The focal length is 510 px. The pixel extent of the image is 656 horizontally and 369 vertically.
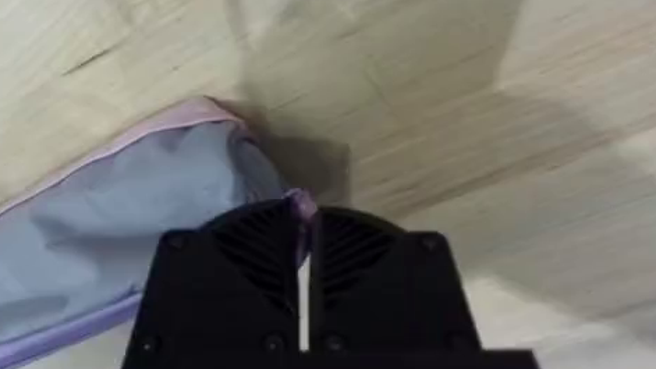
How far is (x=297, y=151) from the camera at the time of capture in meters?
0.246

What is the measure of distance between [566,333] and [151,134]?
0.234m

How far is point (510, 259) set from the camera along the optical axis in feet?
0.853

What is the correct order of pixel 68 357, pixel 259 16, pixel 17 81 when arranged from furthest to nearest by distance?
pixel 68 357 → pixel 17 81 → pixel 259 16

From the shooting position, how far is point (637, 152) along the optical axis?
231mm

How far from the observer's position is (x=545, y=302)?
10.58 inches

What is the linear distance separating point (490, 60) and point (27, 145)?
0.234 m

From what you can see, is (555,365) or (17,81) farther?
(555,365)

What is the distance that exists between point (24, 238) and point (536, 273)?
0.245 m

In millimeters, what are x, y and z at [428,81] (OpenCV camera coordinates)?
(44, -46, 226)

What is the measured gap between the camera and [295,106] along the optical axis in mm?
237

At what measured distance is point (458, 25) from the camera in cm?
21.5

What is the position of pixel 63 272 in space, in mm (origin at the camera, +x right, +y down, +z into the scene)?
(-116, 38, 218)

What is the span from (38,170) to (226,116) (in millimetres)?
116

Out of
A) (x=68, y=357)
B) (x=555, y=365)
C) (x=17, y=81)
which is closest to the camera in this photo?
(x=17, y=81)

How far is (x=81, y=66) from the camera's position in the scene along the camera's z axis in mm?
239

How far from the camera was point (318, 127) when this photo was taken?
0.788ft

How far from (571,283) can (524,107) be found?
0.316ft

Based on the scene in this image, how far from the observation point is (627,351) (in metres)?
0.276

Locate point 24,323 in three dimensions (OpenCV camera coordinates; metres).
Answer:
(-0.134, 0.061, 0.219)

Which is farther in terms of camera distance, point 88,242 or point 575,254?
point 575,254

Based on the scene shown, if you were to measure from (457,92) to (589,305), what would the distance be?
0.132 m
